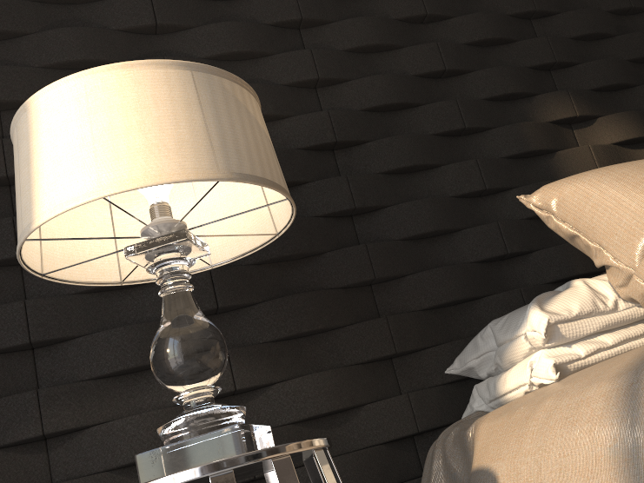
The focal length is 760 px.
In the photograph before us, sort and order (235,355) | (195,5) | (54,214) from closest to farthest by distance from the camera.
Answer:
(54,214), (235,355), (195,5)

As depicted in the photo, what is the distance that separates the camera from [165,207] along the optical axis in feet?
4.57

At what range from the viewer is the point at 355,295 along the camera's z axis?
197 centimetres

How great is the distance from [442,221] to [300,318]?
0.49 m

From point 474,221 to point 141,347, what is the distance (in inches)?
37.4

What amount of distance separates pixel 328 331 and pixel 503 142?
80cm

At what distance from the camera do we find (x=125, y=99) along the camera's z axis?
1.23 m

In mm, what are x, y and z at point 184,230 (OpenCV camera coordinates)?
(-227, -18, 1323)

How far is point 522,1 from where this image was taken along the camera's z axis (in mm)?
2439

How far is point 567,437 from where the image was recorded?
3.81 ft

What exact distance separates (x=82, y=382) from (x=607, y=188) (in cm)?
121

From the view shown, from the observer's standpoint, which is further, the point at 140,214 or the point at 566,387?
the point at 140,214

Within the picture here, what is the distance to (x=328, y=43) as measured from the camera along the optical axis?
223 cm

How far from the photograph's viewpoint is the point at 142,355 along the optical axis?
1769 millimetres

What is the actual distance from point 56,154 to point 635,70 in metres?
1.98

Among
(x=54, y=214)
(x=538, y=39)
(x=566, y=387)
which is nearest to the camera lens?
(x=54, y=214)

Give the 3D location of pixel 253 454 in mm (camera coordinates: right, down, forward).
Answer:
(-95, 302, 1107)

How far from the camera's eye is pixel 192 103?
4.13 ft

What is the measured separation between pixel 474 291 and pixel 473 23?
35.0 inches

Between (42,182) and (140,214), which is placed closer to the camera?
(42,182)

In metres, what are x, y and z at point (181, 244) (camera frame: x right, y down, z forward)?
(-0.23, 0.00, 1.33)

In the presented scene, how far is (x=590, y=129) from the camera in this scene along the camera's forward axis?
2.35 m

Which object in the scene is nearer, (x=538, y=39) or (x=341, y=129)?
(x=341, y=129)
